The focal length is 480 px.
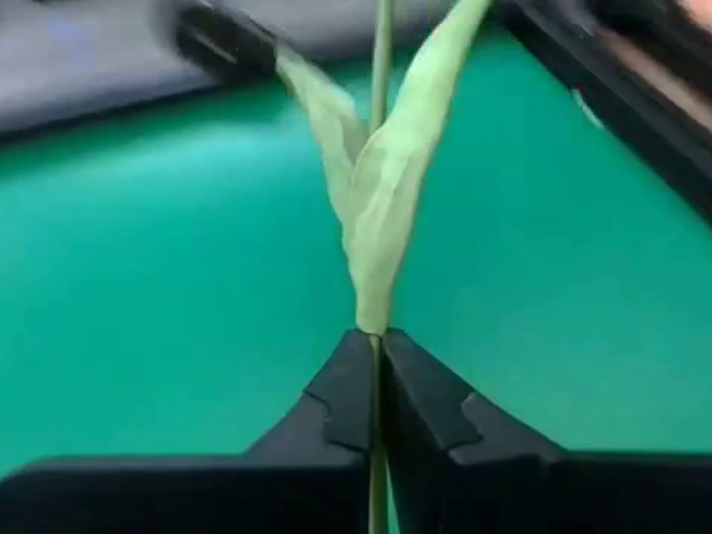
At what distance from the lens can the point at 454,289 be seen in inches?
7.43

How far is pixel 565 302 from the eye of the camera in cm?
18.3

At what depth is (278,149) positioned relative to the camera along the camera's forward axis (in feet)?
0.801

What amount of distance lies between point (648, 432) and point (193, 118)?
0.251 meters

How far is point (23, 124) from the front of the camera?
0.254m

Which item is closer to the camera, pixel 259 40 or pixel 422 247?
pixel 422 247

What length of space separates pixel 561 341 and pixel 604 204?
71 millimetres

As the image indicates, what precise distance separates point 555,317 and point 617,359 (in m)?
0.024

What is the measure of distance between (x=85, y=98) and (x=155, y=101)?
38 millimetres

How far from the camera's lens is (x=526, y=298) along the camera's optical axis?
18.5 centimetres

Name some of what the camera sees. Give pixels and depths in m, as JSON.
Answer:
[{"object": "thin green stem", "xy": [376, 357], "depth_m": 0.088}]

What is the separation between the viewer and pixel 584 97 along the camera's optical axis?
0.811 feet

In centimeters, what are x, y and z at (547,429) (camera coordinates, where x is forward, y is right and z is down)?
(15.6, 6.1, 5.1)

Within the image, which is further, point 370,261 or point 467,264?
point 467,264

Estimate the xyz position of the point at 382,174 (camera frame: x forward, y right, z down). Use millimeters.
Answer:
(123, 7, -23)

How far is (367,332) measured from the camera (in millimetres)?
98

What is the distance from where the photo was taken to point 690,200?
0.204 m

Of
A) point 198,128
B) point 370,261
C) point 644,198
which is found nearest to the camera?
point 370,261
